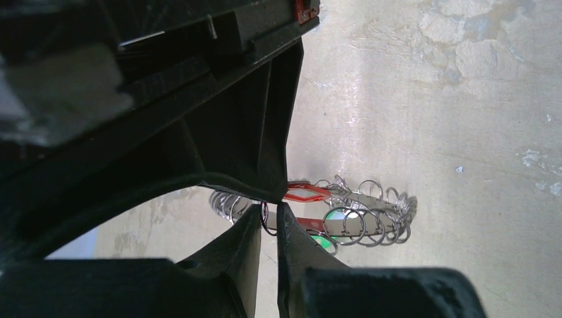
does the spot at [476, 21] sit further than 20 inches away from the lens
No.
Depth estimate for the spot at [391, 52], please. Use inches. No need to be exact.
11 inches.
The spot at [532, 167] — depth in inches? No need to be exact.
8 inches.
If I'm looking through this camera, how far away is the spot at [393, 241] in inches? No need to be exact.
10 inches.
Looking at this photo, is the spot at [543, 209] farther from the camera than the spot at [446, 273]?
Yes.
